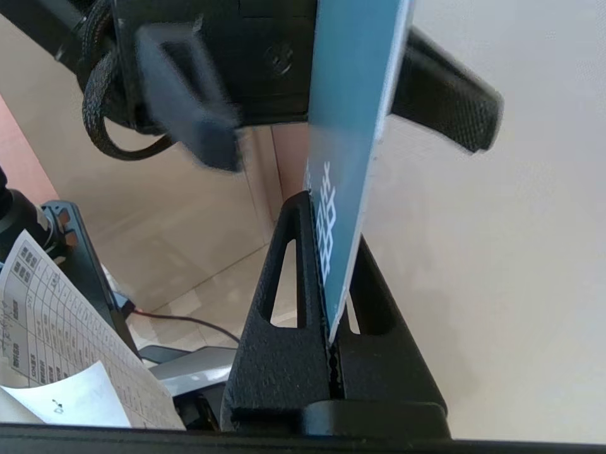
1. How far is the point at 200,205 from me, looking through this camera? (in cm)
The distance from the camera to the point at 200,205 is 93.2 centimeters.
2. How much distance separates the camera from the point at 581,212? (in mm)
The z-distance from the camera to the point at 581,212 is 315 millimeters.
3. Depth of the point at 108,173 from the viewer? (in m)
The camera is separated from the point at 108,173 by 0.744 meters.
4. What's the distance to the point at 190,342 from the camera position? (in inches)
The distance from the camera to the point at 190,342 is 39.4 inches.
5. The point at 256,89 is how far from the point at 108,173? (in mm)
Taking depth into account, the point at 108,173 and the point at 256,89 are 675 millimeters apart.
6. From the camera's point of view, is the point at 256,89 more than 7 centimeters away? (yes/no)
Yes.
